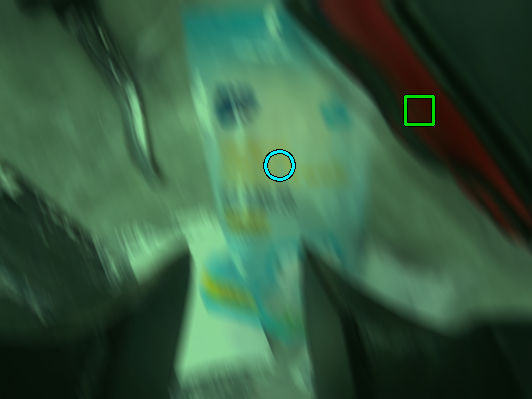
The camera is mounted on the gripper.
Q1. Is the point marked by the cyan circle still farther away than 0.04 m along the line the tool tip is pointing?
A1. yes

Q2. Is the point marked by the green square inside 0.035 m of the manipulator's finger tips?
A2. no

